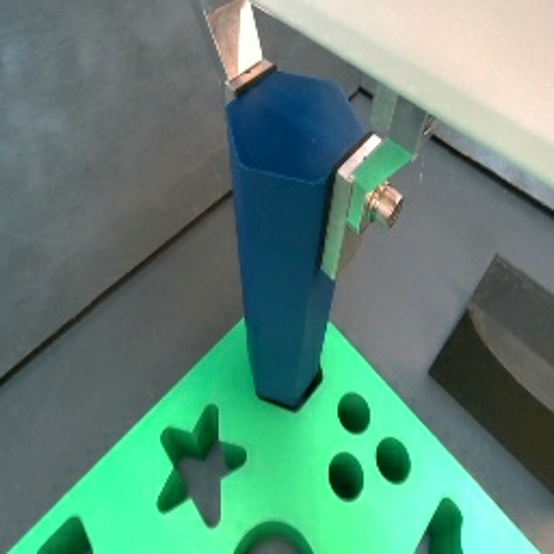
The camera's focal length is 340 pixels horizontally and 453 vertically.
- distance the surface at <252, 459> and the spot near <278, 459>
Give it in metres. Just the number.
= 0.016
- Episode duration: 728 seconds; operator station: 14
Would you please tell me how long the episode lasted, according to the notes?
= 728 seconds
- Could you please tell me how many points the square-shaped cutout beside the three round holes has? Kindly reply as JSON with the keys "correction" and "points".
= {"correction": "The cutout is star-shaped, not square.", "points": 5}
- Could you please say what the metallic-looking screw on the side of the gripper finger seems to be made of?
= It seems to be made of shiny metal, possibly steel.
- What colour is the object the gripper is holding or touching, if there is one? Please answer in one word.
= Blue
